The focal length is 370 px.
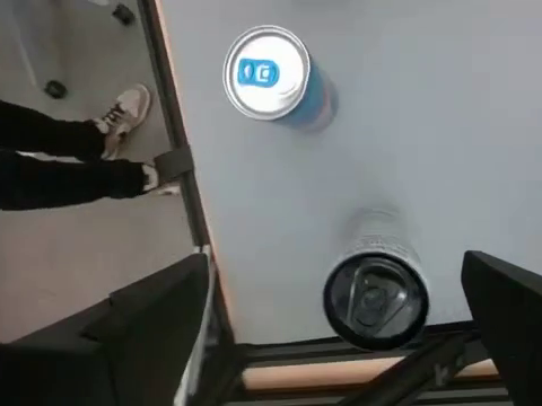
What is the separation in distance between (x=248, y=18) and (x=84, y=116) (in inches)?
47.00

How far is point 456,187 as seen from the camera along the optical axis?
0.304 meters

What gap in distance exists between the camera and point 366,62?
12.30 inches

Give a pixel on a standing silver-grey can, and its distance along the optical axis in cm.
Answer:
(376,296), 19.3 cm

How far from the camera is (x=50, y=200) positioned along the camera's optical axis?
2.890 ft

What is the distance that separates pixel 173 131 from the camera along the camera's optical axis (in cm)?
37.3

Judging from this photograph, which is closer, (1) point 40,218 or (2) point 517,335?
(2) point 517,335

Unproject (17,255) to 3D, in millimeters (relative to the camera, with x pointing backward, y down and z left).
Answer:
(-1406, 197, 947)

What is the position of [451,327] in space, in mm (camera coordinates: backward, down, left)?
(-315, 112, -162)

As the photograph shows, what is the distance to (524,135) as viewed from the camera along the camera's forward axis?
0.933 feet

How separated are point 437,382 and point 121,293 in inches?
11.36

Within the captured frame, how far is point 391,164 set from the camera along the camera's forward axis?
31.7 cm

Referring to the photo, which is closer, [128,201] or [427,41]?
[427,41]

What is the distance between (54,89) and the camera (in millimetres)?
1339

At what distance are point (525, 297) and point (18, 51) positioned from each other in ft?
5.643

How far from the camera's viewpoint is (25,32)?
1.350 meters

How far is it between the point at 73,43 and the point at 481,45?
1.399 m
